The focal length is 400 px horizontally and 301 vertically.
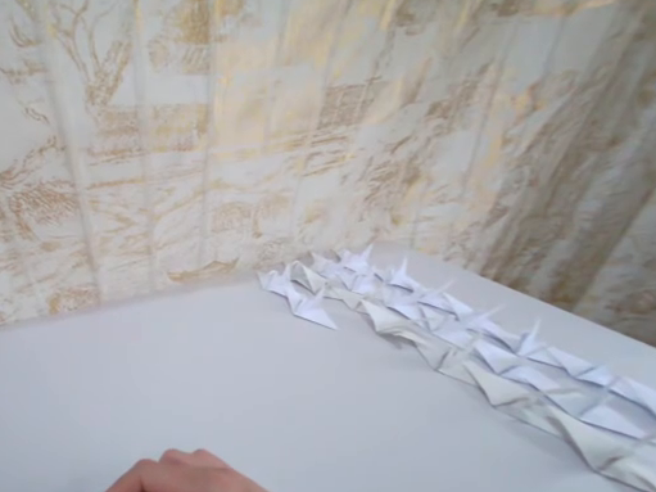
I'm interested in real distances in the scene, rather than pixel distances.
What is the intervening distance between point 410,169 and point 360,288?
0.26 meters

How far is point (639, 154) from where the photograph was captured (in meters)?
0.96

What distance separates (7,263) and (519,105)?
0.74 meters

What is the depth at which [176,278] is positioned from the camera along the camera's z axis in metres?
0.48

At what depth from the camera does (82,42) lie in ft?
0.81

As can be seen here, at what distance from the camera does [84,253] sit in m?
0.36

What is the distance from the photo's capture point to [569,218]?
1.05 meters

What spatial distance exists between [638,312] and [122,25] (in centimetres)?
117.0

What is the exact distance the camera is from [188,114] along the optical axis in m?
0.34

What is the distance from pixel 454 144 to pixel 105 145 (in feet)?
1.77

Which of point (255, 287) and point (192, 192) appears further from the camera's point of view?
point (255, 287)

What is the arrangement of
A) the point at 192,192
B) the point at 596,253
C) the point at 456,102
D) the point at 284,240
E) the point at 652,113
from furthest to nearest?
the point at 596,253
the point at 652,113
the point at 456,102
the point at 284,240
the point at 192,192

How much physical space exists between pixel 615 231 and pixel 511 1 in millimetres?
662

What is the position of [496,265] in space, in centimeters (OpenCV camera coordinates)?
(32.8, 5.3, 102.1)

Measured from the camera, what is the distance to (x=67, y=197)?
1.016ft

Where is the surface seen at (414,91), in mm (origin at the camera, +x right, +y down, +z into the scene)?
(95, -251, 545)

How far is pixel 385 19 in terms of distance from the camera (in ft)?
1.41

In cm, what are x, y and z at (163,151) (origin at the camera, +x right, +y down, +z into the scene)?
(-14.8, -11.7, 34.4)

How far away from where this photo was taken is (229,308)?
0.47 meters

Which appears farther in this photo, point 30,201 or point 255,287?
point 255,287

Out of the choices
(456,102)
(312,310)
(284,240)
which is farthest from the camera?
(456,102)

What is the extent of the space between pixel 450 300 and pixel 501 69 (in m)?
0.42
